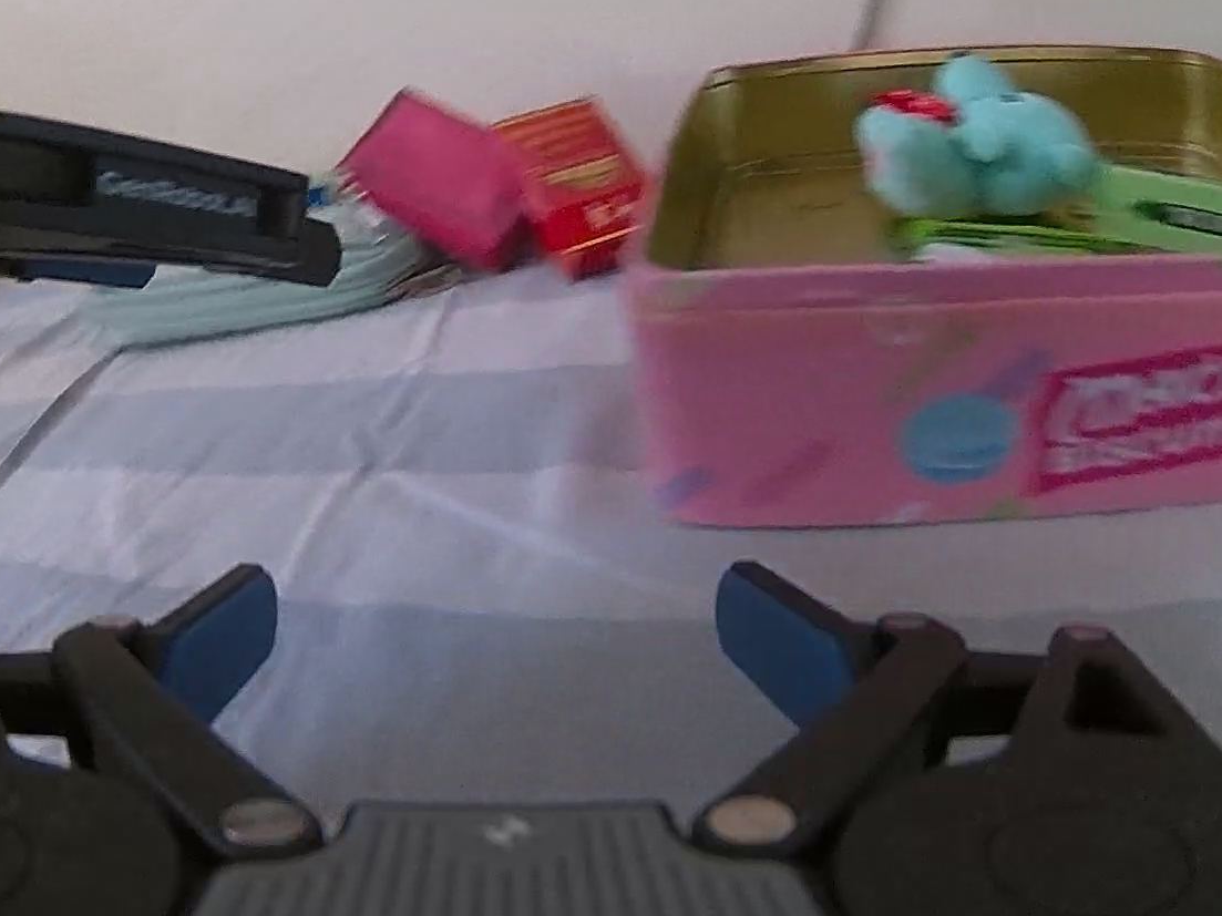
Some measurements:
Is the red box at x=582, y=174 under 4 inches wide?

yep

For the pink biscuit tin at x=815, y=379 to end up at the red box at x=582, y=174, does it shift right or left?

left

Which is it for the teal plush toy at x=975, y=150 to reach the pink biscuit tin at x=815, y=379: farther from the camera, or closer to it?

closer

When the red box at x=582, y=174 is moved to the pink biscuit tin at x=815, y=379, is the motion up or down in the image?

down

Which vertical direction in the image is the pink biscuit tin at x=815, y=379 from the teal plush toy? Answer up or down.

down

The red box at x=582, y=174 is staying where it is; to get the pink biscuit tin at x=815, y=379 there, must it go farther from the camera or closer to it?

farther

